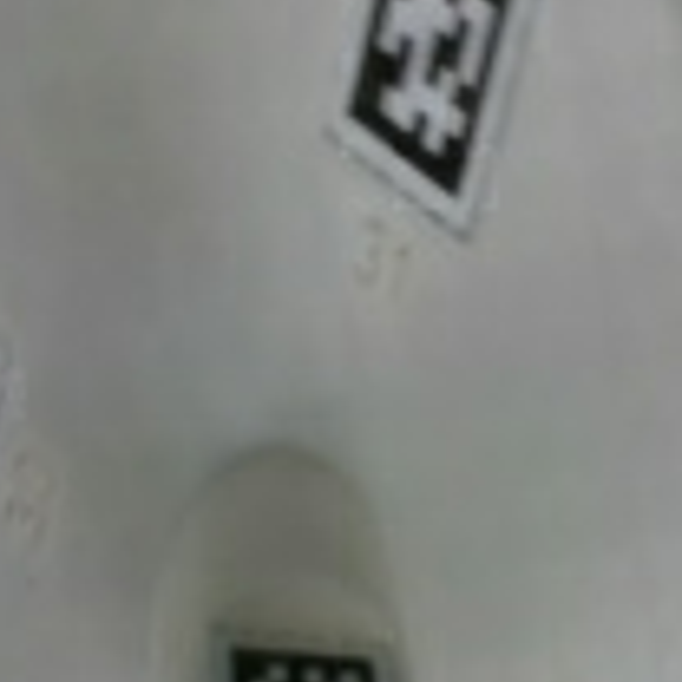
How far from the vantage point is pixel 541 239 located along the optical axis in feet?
0.557

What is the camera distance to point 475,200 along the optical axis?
167 mm

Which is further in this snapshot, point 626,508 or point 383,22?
point 626,508

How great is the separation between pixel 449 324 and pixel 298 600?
0.129ft

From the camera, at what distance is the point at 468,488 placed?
0.580 ft

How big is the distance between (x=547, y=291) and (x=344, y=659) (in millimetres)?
53

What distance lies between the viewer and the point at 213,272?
16.3 centimetres

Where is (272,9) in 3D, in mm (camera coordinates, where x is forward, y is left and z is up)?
(157, 10, 28)

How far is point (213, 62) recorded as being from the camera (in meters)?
0.157

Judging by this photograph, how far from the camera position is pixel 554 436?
0.580ft

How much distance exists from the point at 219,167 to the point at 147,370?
22 mm

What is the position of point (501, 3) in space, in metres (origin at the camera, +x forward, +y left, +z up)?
(0.161, -0.025, 0.029)

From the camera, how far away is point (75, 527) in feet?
0.549

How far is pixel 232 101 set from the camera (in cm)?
15.8

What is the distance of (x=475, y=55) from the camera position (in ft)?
0.532

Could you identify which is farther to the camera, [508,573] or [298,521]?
[508,573]

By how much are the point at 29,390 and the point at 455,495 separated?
0.071 meters

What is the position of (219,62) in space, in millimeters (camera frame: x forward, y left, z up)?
(157, 18, 23)

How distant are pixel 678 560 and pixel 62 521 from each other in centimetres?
10.7

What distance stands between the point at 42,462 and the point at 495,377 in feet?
0.243
